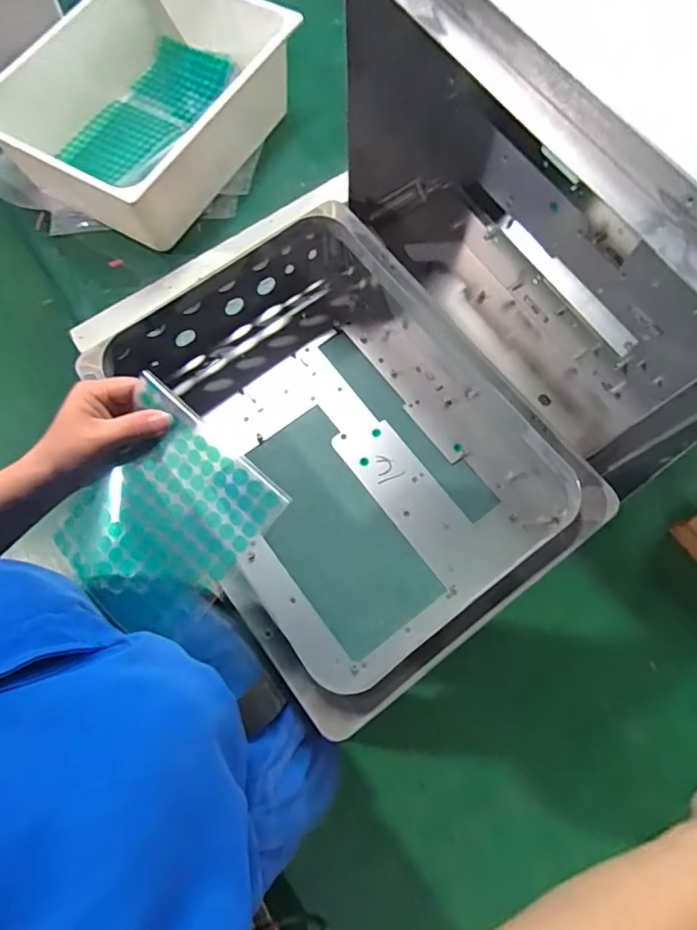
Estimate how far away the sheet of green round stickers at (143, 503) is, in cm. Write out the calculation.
Opposite edges: (151, 374), (12, 559)
Actual span ≈ 16.5 cm
Apparent span = √((151 - 12)² + (559 - 374)²) = 231 px
Focal length ≈ 510 px
Depth = focal length × actual span / apparent span = 510 × 16.5 / 231 = 36.4 cm
